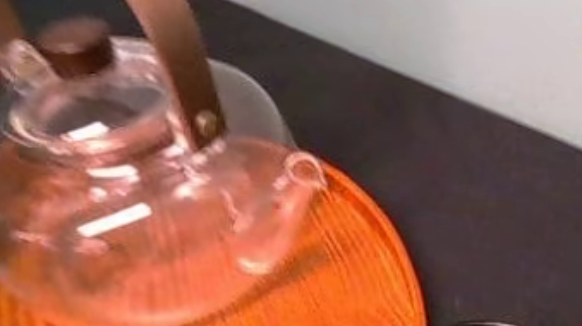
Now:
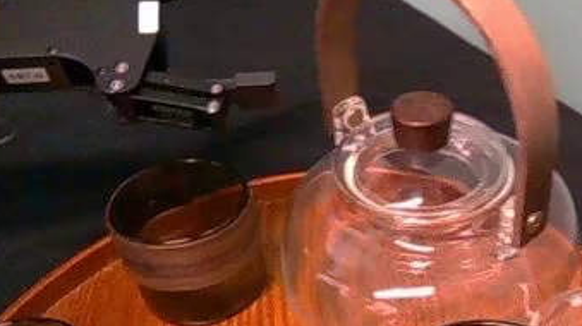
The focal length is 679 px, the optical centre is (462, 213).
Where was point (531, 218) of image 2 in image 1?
[201, 120]
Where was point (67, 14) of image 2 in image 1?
out of view
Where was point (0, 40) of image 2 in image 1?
out of view
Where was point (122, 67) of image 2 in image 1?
out of view
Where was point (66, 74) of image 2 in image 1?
out of view
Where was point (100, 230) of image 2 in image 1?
out of view
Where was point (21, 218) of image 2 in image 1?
out of view
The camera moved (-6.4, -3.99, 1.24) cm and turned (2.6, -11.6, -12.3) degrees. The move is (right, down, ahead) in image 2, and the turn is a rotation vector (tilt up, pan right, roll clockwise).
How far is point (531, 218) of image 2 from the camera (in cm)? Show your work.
Match in image 1: (201, 120)
Lens distortion: small
Corrected for the turn = (201, 120) rotated by (-2.6, 11.6, 12.3) degrees = (370, 119)
Shift in x = 370 - 531 = -161 px
Pixels from centre = 370 - 462 = -92 px
Depth = (focal length * move right - pixels from centre * move ahead) / shift = (679 * (-6.4) - (-92) * 1.24) / (-161) = (-4345.6 - (-114.08)) / (-161) = -4231.52 / (-161) = 26.3 cm
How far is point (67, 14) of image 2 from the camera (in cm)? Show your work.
Match in image 1: out of view, so can't triangulate
Depth by eye ≈ 31.9 cm
